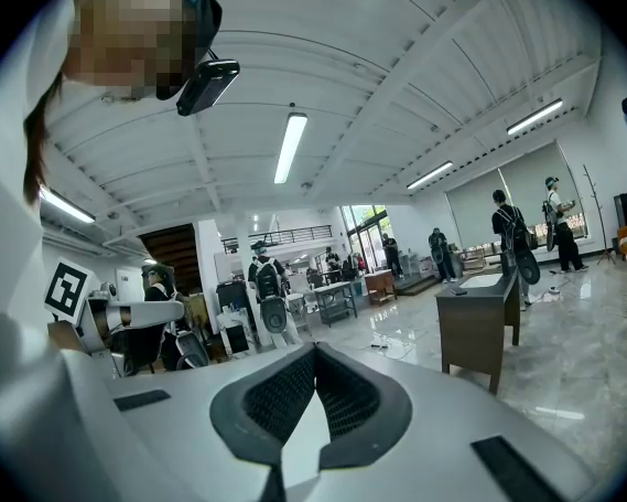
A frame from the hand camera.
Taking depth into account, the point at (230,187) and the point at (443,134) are 3.91 metres apart.
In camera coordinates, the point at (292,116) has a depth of 1.38 metres.
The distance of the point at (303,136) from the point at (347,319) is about 3.42 metres.
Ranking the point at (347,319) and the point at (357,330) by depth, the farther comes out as the point at (347,319).
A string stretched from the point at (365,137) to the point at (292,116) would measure 1.40 metres.
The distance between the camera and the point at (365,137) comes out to 2.25 metres.
